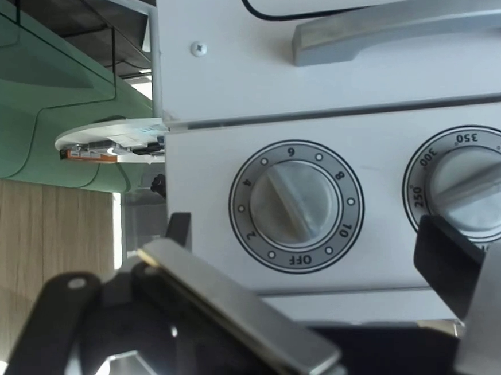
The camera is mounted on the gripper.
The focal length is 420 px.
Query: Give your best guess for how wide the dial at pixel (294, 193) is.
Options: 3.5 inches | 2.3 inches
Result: 2.3 inches
